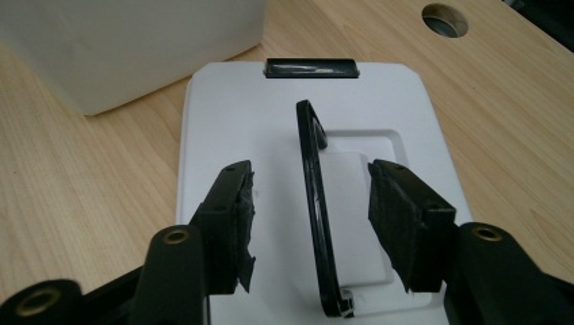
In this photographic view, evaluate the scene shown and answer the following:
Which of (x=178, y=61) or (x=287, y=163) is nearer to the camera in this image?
(x=287, y=163)

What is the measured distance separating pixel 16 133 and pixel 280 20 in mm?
222

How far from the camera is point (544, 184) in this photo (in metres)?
0.229

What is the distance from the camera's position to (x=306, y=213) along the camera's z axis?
171 mm

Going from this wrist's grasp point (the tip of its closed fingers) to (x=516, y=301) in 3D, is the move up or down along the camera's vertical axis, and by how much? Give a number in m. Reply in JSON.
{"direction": "down", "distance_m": 0.018}

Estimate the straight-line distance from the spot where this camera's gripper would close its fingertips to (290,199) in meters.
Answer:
0.063

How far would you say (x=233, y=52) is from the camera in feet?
0.776

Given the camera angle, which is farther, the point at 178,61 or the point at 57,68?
the point at 178,61

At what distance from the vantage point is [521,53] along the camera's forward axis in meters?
0.290

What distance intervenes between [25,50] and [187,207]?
0.112 metres

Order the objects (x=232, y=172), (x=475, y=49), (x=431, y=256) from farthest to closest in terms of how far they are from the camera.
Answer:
(x=475, y=49) → (x=232, y=172) → (x=431, y=256)

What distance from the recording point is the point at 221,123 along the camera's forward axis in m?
0.189

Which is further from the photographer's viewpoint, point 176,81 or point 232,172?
point 176,81

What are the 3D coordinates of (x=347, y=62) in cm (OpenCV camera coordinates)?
(4.5, -7.4, 21.9)

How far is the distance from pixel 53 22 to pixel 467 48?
1.067ft

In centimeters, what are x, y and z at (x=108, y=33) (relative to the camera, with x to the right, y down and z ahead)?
(-9.8, -7.1, 16.1)

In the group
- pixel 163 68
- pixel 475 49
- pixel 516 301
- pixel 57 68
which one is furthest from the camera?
pixel 475 49

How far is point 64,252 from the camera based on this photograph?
172 mm

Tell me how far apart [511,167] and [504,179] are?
0.047 ft

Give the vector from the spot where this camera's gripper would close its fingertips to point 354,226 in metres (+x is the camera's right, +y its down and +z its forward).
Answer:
(0.031, 0.031, 0.060)

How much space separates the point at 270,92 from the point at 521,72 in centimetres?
25.1

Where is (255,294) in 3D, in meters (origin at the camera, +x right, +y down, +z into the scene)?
(-0.016, 0.067, 0.149)

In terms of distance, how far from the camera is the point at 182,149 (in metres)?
0.183

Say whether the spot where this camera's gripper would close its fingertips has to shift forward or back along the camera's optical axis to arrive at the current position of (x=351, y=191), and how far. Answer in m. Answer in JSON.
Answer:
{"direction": "forward", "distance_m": 0.069}

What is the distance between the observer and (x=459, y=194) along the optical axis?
187mm

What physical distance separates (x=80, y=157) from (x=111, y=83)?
0.180 feet

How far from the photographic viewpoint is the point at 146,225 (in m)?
0.184
